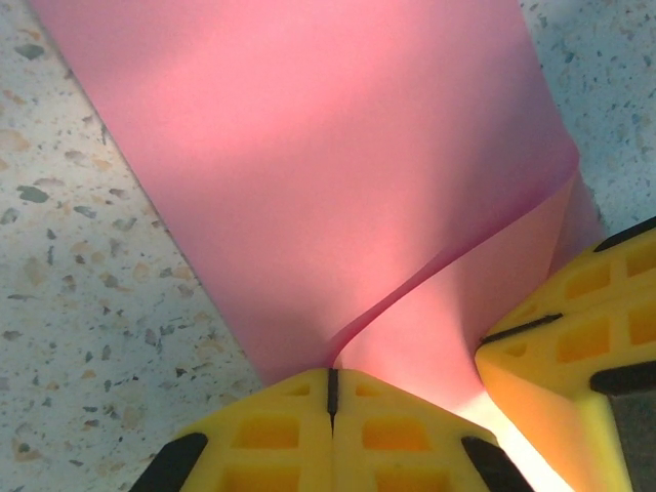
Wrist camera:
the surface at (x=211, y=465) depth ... 0.06 m
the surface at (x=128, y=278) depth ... 0.08 m
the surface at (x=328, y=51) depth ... 0.09 m
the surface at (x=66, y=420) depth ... 0.08 m
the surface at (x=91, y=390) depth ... 0.08 m
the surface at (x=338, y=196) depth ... 0.09 m
